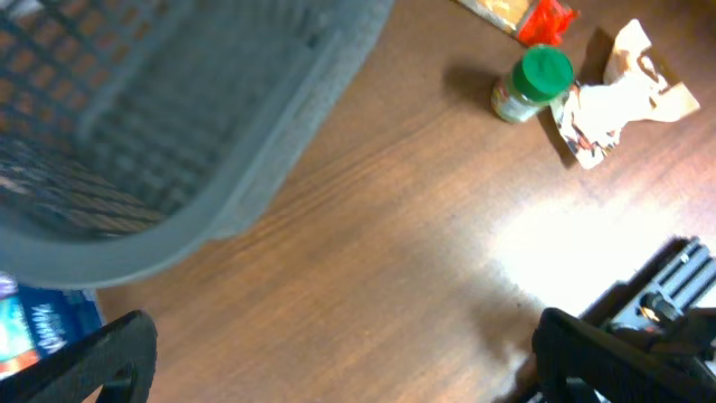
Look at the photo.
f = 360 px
In the approach direction, what's the distance between the fingertips and the green-lidded jar in inches? Roughly is fine. 15 inches.
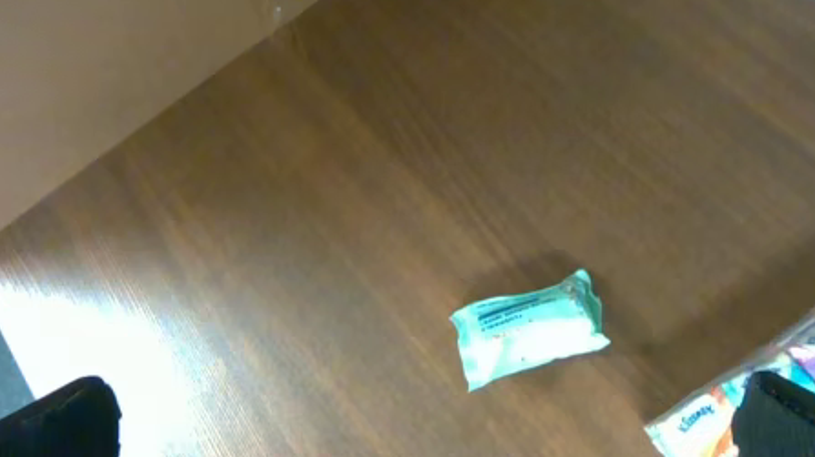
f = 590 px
In the approach direction, what's the distance between the fingertips and the small green packet in inches? Roughly is fine. 11 inches.
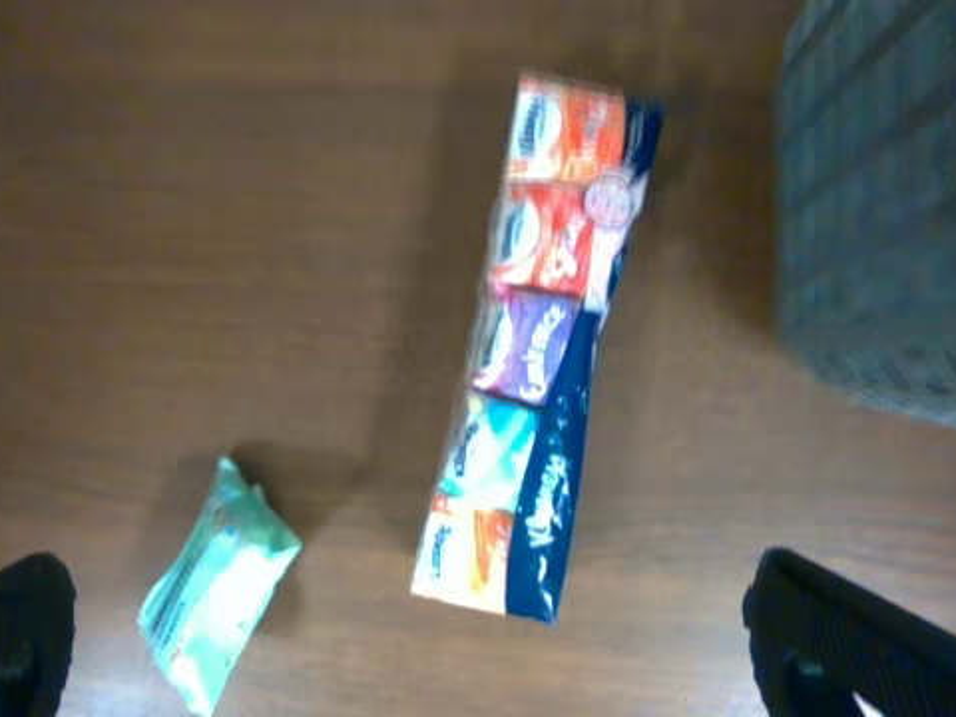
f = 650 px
In the approach direction, what's the distance between the fingertips and the packet at 204,606 in inches? Roughly is fine. 7 inches.
